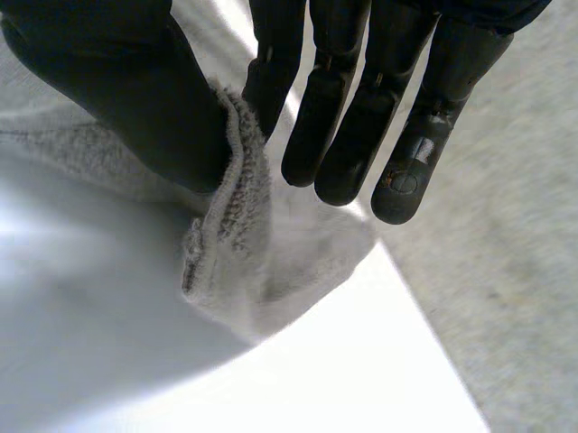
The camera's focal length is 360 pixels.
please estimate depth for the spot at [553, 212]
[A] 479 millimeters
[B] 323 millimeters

A

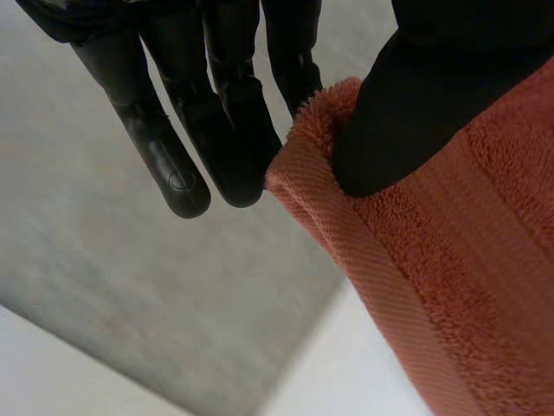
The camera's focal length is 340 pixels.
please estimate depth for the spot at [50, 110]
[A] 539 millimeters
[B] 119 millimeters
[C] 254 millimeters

A

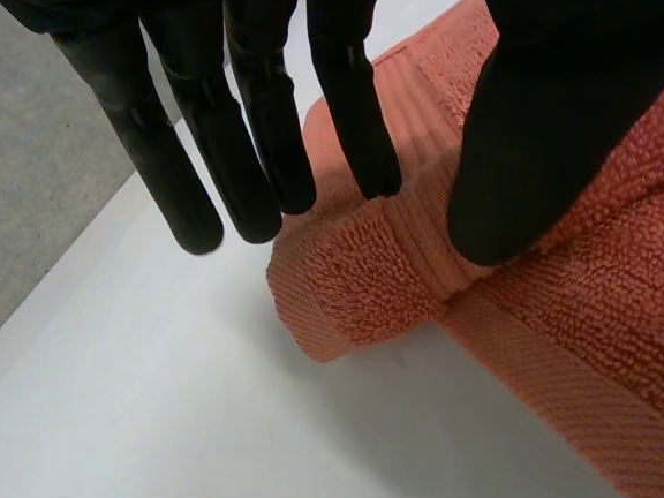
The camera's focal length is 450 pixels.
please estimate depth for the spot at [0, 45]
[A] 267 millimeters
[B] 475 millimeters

B

